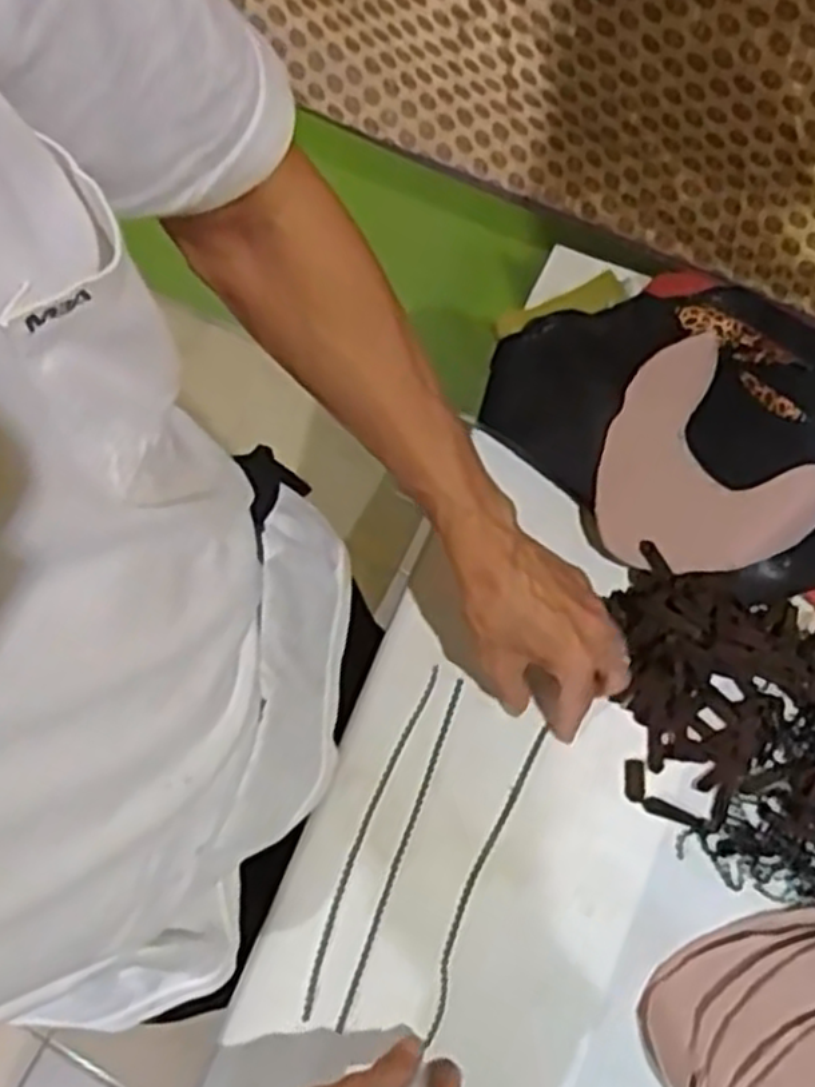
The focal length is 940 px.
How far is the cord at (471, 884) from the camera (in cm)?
62.5
